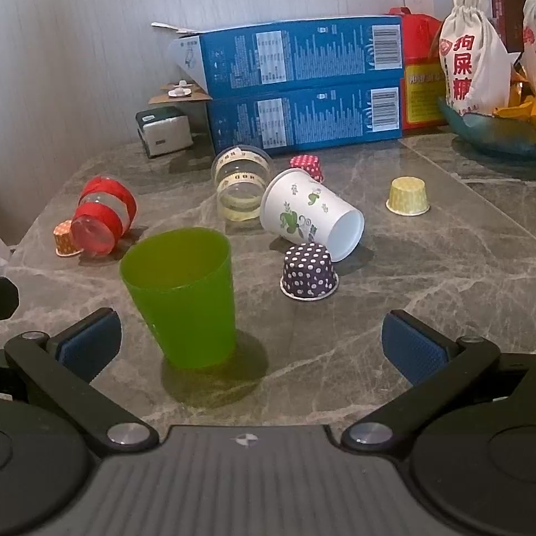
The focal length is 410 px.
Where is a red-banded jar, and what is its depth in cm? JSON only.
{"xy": [105, 213], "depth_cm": 42.0}
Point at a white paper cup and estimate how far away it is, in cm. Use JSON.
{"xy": [298, 208], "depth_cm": 36.4}
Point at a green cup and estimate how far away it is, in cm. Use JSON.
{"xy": [175, 274], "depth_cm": 28.5}
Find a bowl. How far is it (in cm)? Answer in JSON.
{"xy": [510, 139], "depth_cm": 46.2}
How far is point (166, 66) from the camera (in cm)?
80.4
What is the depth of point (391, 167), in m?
0.541
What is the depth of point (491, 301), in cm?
28.7
